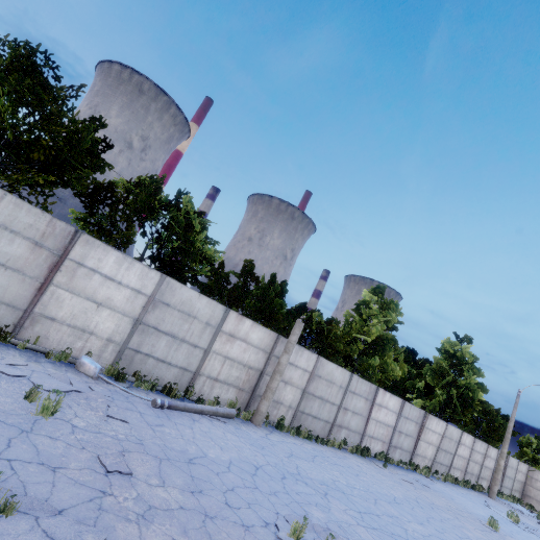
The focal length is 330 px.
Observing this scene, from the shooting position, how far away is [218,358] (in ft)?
45.1

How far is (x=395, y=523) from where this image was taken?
32.3ft

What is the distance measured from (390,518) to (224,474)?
5.97 metres

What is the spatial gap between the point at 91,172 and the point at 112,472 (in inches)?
507

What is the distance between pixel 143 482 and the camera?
5.86 metres

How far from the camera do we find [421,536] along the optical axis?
9.83 meters

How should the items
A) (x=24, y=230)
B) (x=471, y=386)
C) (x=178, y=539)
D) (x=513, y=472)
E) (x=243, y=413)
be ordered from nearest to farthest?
(x=178, y=539), (x=24, y=230), (x=243, y=413), (x=471, y=386), (x=513, y=472)

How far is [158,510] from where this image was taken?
5289 millimetres

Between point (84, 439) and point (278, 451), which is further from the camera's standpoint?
point (278, 451)

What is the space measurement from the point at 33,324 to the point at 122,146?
7198 cm

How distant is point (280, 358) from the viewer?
14.4 m

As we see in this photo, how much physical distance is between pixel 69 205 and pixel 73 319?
2512 inches

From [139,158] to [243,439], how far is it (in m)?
76.0

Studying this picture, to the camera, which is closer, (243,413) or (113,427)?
(113,427)

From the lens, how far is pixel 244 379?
572 inches

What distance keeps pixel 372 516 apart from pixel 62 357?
1017cm

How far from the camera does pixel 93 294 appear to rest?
1101cm

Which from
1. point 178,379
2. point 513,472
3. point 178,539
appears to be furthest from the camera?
point 513,472

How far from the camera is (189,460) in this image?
757 centimetres

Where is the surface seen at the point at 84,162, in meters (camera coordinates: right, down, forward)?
(-8.28, -4.83, 15.05)

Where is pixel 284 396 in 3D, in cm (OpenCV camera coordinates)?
(68, 599, 1580)

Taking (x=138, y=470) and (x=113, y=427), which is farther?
(x=113, y=427)

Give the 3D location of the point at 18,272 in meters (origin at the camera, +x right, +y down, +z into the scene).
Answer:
(-7.37, 0.08, 9.91)
